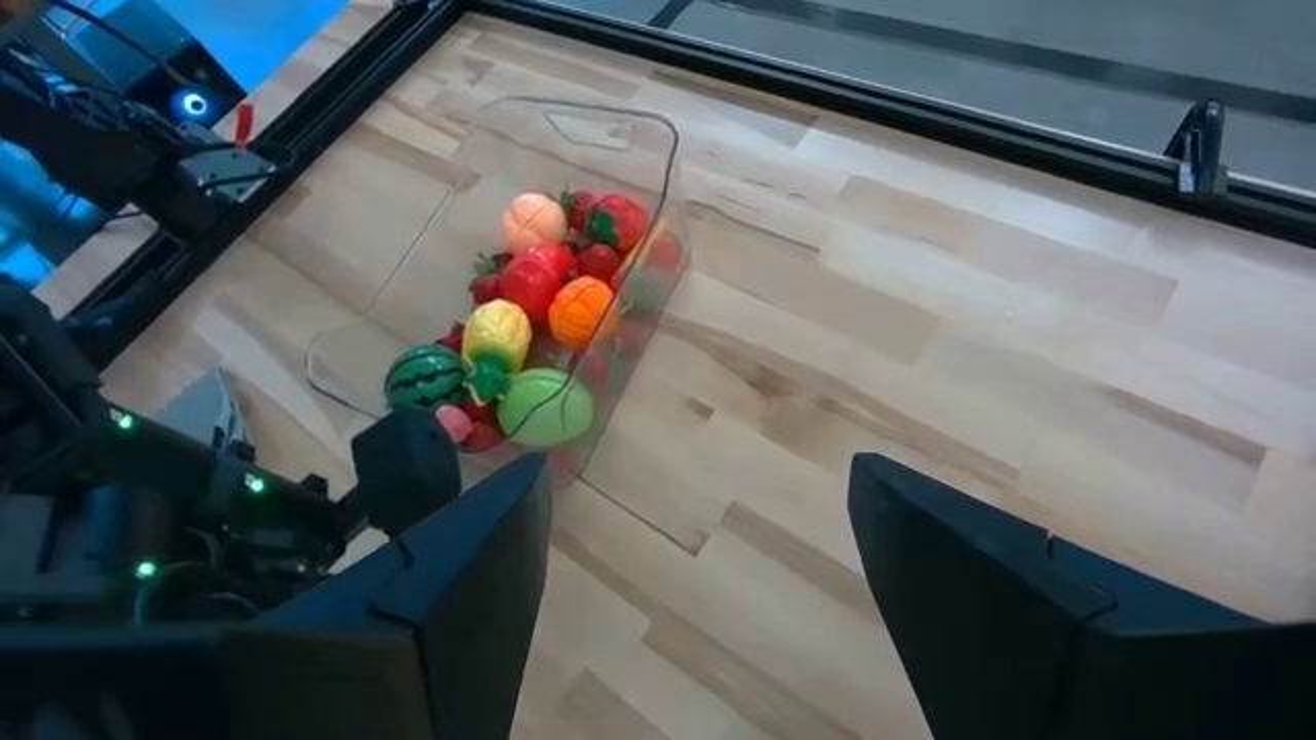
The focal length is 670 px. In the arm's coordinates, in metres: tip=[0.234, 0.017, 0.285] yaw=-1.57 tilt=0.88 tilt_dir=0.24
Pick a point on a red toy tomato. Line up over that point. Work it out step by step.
Red toy tomato: pixel (531, 286)
Going straight down, the gripper lands at: (826, 651)
Offset right in the picture ≈ -0.175 m
Offset up in the picture ≈ 0.237 m
Picture right, in the arm's axes = (cos(yaw), sin(yaw)) = (cos(-1.57), sin(-1.57)) = (0.001, -1.000)
Picture up, in the arm's axes = (-sin(yaw), cos(yaw)) = (1.000, 0.001)
Move = offset right × picture right + offset up × picture up = -0.175 × (0.001, -1.000) + 0.237 × (1.000, 0.001) = (0.237, 0.175) m
Goal = tip + move = (0.234, 0.017) + (0.237, 0.175) = (0.471, 0.192) m
Length of the move = √(0.237² + 0.175²) = 0.295 m
Lined up before moving (within 0.02 m)? 0.295 ≥ 0.02, so no
